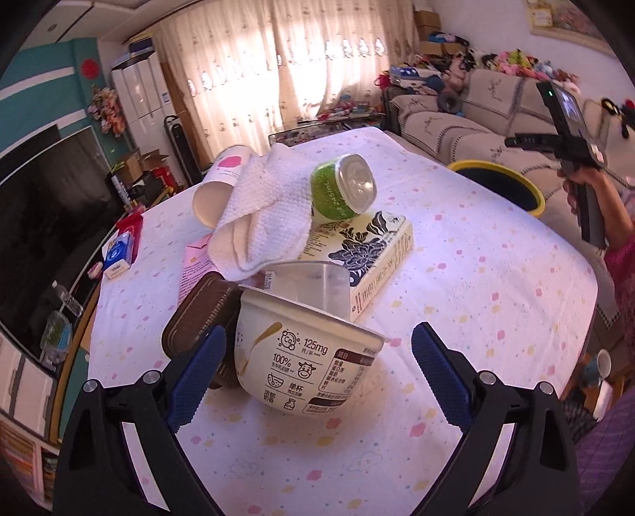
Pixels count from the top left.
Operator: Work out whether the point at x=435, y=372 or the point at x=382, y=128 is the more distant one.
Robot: The point at x=382, y=128
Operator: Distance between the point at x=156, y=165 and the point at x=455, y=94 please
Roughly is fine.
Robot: 287 cm
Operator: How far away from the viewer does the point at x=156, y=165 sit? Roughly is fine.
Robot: 177 cm
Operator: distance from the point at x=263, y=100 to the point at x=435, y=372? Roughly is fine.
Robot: 294 cm
